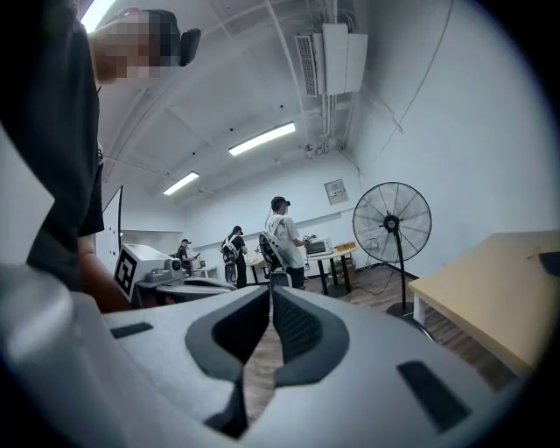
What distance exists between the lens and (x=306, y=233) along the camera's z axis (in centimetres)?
330.4

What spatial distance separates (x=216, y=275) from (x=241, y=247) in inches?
87.21

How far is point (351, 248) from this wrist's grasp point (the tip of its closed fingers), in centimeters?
225.8

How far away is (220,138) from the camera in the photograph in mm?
2486

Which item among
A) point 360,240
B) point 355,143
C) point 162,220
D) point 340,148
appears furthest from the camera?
point 162,220

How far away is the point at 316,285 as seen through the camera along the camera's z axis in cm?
267.4

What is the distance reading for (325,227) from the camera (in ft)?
10.364

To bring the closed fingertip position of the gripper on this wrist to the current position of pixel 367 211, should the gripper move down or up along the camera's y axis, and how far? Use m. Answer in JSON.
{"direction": "up", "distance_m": 0.187}

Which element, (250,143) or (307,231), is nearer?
(250,143)

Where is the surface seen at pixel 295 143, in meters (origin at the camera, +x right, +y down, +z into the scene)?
(0.591, -2.005, 2.950)

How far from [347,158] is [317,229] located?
207.7 cm

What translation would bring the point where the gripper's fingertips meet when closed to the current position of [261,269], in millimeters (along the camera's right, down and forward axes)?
(-270, 1167, 3359)

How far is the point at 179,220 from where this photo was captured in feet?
13.881

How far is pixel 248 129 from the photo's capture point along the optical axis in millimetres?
2428

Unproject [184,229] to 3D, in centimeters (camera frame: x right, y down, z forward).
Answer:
(-317.8, 20.7, 432.9)

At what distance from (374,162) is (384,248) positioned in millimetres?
1920

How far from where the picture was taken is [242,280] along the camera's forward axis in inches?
102.86

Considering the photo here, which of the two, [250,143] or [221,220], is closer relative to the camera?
[250,143]

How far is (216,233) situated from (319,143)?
3.920m

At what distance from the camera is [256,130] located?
8.176 ft

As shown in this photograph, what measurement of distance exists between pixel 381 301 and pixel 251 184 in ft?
12.887

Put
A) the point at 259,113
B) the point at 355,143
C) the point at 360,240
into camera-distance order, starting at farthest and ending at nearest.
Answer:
1. the point at 355,143
2. the point at 259,113
3. the point at 360,240

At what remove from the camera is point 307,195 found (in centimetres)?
330.5

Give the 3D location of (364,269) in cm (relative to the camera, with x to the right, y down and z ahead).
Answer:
(222.2, 107.8, 269.4)

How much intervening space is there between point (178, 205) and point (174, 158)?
2.195 m

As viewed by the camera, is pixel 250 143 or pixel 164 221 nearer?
pixel 250 143

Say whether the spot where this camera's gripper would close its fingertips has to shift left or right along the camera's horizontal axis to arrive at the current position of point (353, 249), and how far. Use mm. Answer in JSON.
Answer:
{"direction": "right", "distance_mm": 1285}
